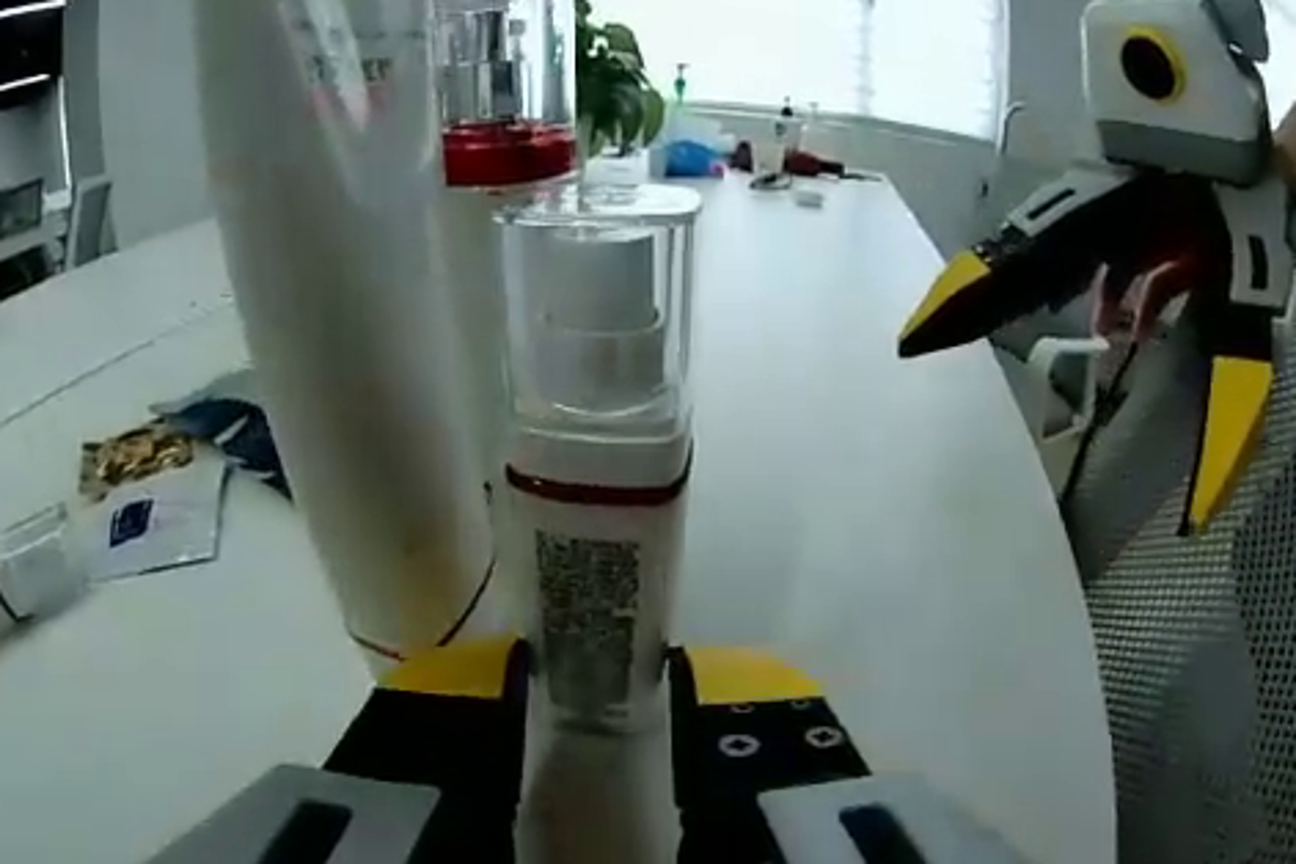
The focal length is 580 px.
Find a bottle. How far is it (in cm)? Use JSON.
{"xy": [595, 265], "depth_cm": 6.8}
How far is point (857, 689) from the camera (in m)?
0.131
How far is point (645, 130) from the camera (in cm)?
97.7
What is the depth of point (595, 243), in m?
0.067
